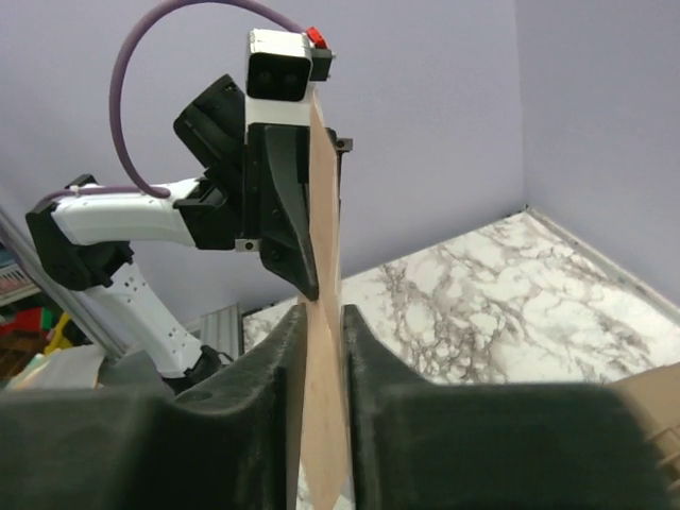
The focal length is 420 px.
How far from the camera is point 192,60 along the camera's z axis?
27.65 inches

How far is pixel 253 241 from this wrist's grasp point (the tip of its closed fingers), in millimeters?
185

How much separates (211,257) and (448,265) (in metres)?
0.523

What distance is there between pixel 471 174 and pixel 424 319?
37.5cm

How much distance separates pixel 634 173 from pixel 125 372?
1059mm

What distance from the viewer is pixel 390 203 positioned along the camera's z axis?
95.1 centimetres

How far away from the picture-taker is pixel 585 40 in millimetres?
673

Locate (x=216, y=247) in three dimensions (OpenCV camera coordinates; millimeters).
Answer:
(-131, -11, 430)

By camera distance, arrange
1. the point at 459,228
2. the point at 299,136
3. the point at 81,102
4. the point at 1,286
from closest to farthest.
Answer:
the point at 299,136 < the point at 81,102 < the point at 459,228 < the point at 1,286

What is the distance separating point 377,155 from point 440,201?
201 millimetres

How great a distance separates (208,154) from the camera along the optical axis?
0.370 meters

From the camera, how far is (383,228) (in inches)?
38.61

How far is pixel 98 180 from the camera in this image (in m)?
0.768

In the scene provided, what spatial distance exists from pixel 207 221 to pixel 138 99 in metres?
0.444

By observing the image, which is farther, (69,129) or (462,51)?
(462,51)

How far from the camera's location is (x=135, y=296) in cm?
56.7

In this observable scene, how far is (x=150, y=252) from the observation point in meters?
0.884

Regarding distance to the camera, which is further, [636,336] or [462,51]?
[462,51]

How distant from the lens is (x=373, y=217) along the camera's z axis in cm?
96.0

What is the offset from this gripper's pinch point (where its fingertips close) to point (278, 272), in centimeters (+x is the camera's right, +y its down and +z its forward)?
(-4.0, -0.9, 14.7)

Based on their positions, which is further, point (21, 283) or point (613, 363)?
point (21, 283)

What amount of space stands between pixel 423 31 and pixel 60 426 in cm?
88.1

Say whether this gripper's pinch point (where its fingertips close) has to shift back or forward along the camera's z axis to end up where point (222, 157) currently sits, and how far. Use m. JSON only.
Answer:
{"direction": "forward", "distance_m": 0.216}

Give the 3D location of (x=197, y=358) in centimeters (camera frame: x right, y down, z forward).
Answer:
(-23.5, 16.1, 66.7)

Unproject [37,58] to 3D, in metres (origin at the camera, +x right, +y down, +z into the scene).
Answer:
(-0.484, -0.315, 0.652)

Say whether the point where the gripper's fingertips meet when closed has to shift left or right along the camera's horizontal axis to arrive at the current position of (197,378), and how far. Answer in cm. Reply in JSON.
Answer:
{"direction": "left", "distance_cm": 2.3}

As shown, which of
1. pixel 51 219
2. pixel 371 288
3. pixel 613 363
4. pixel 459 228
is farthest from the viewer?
pixel 459 228
